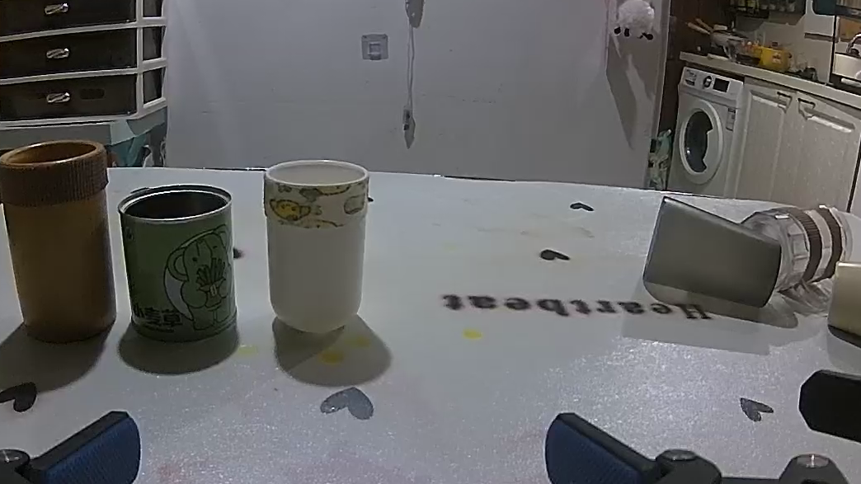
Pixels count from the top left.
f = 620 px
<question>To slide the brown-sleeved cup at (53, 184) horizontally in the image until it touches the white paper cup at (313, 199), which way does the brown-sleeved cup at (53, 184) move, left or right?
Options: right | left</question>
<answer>right</answer>
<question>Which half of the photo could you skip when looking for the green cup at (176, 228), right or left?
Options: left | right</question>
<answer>right</answer>
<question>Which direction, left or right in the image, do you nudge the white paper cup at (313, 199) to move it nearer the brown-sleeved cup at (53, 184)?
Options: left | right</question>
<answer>left</answer>
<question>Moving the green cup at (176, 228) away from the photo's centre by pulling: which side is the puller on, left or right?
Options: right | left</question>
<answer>left</answer>
